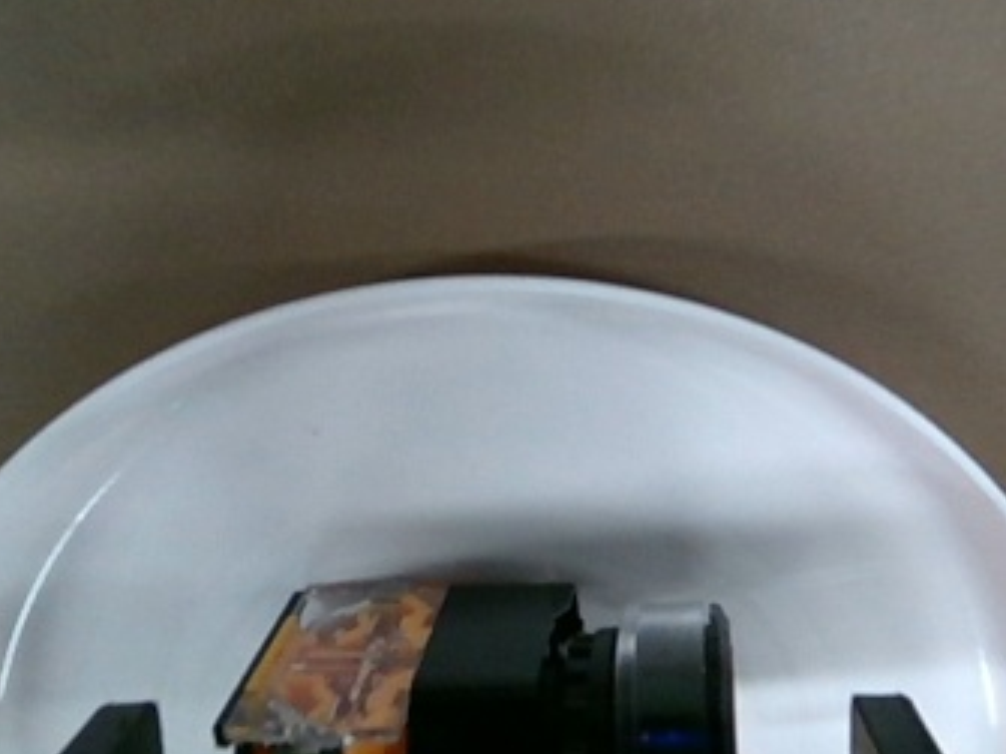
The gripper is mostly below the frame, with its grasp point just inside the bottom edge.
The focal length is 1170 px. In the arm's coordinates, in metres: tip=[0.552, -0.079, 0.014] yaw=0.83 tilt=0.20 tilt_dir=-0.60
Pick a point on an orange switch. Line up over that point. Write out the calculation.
Orange switch: at (487, 743)
Going straight down, the gripper lands at: (506, 719)
Gap right in the image ≈ -0.002 m
Gap up in the image ≈ 0.006 m (as if seen from straight overhead; perspective puts the point's pixel below the landing spot)
Image right, in the arm's axes = (cos(yaw), sin(yaw)) = (cos(0.83), sin(0.83)) = (0.675, 0.738)
Image up, in the arm's axes = (-sin(yaw), cos(yaw)) = (-0.738, 0.675)
Move = gap right * image right + gap up * image up = -0.002 * (0.675, 0.738) + 0.006 * (-0.738, 0.675) = (-0.006, 0.003) m
Target = tip + move = (0.552, -0.079) + (-0.006, 0.003) = (0.546, -0.076) m
Distance to move = sqrt((-0.006)^2 + 0.003^2) = 0.007 m
Lined up before the move (within 0.02 m)? 0.007 < 0.02, so yes
